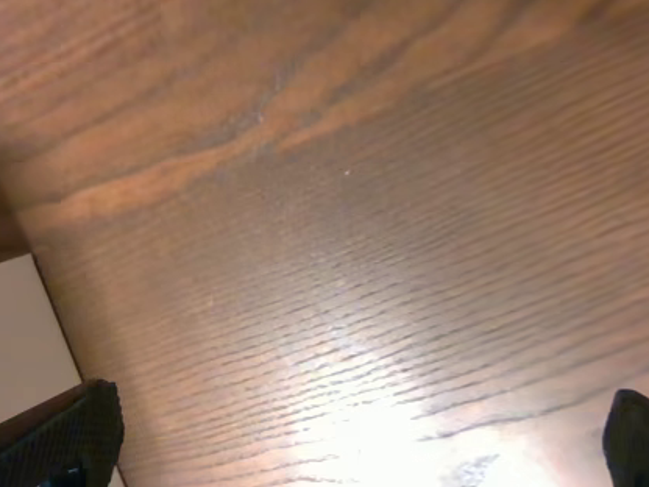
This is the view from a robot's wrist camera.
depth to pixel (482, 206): 226 millimeters
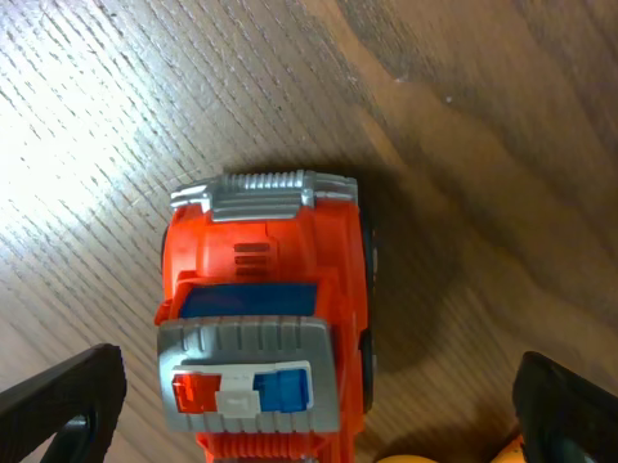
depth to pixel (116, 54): 130 millimeters
